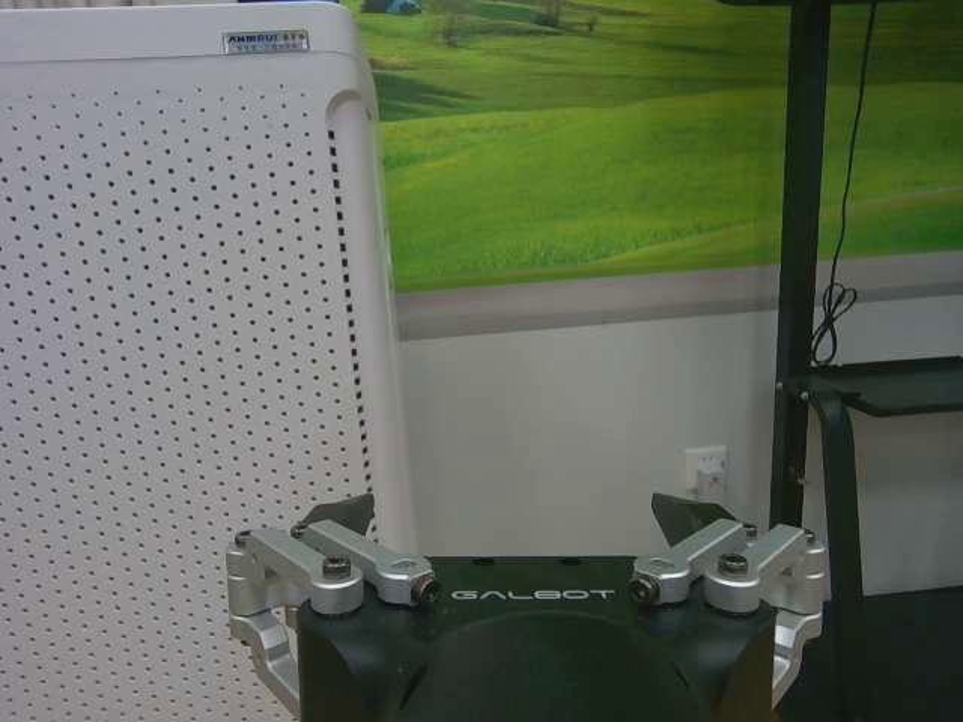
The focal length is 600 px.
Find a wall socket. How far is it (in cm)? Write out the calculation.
Location: (707, 462)
Edge pixels: (685, 475), (727, 475)
Apparent span = 727 - 685 = 42 px
True span ≈ 7.6 cm
Depth = focal length × true span / apparent span = 600 × 7.6 / 42 = 108.6 cm
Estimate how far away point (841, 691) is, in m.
0.907
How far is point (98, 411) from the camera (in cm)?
54.4
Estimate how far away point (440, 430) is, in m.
1.092
